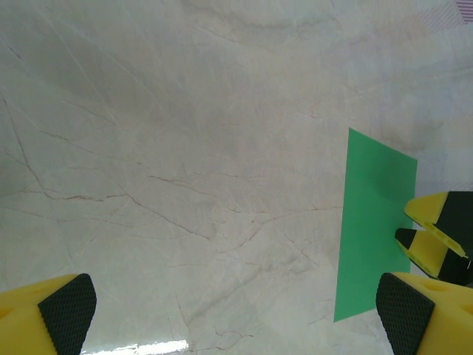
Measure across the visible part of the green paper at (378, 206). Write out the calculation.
Physical size ≈ 18.8 cm
Opposite edges: (370, 309), (383, 145)
Apparent size = √((383 − 370)² + (309 − 145)²) = 165 px
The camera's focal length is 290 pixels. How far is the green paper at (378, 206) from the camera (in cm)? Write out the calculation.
Depth = focal length × physical size ÷ apparent size = 290 × 18.8 ÷ 165 = 33.0 cm
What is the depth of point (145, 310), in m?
0.156
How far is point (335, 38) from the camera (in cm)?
27.4
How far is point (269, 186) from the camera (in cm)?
21.7
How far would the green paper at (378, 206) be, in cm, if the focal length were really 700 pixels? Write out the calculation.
Depth = focal length × physical size ÷ apparent size = 700 × 18.8 ÷ 165 = 79.8 cm
